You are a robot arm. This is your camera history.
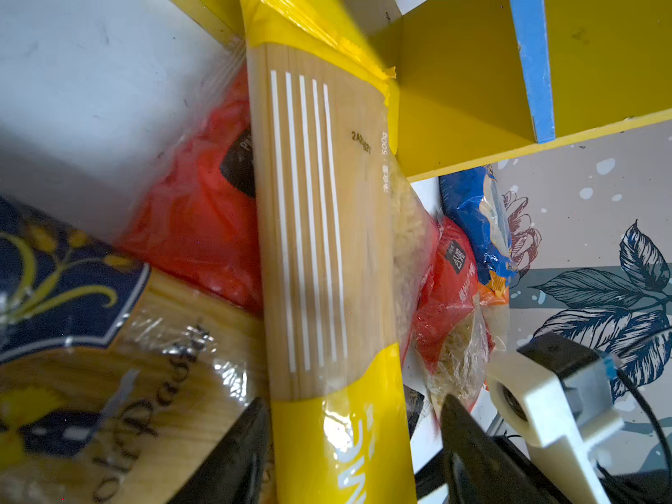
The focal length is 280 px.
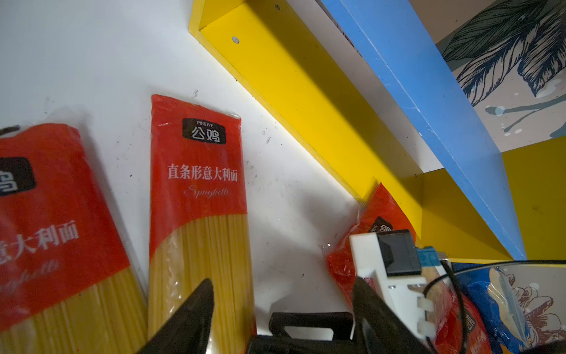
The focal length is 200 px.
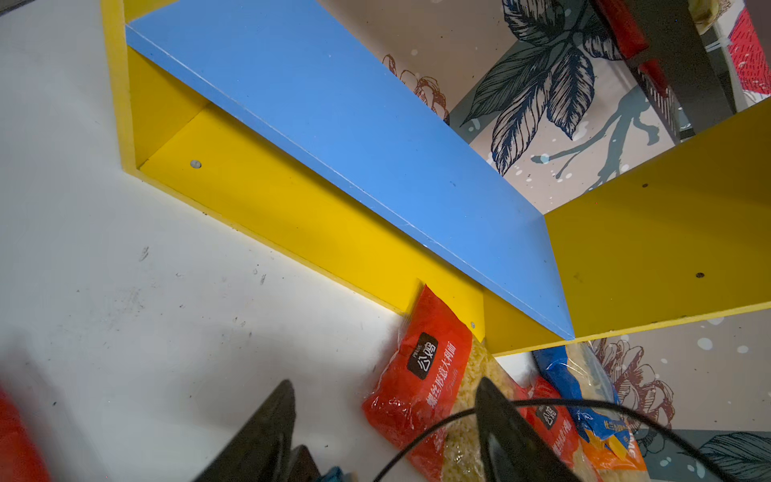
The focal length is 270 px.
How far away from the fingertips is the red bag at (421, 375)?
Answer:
Approximately 9.3 inches.
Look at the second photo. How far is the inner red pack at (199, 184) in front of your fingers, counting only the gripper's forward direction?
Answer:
Close to 3.5 inches.
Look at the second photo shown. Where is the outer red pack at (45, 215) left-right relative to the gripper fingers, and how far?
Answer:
For the outer red pack at (45, 215): 5.6 inches to the left.
